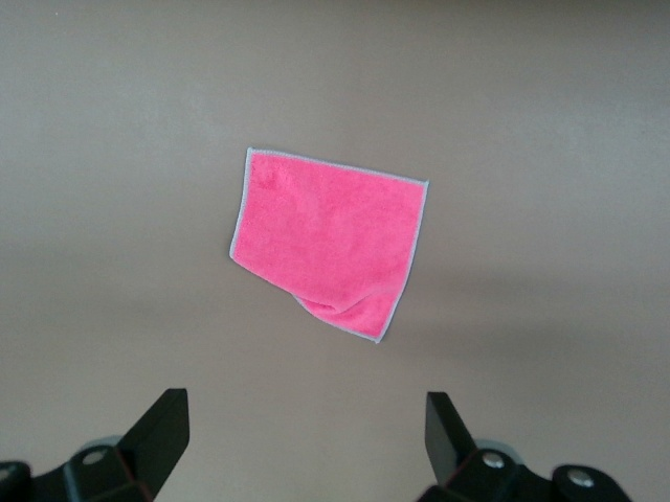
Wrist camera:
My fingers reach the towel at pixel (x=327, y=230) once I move 0.000 m to the right, 0.045 m up and 0.391 m forward.
